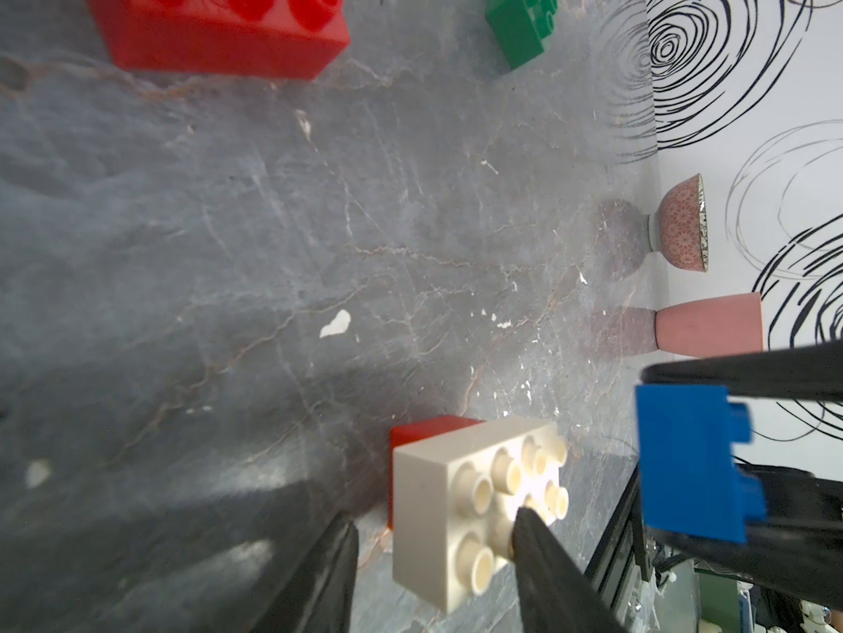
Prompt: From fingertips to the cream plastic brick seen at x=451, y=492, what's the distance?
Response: Approximately 0.019 m

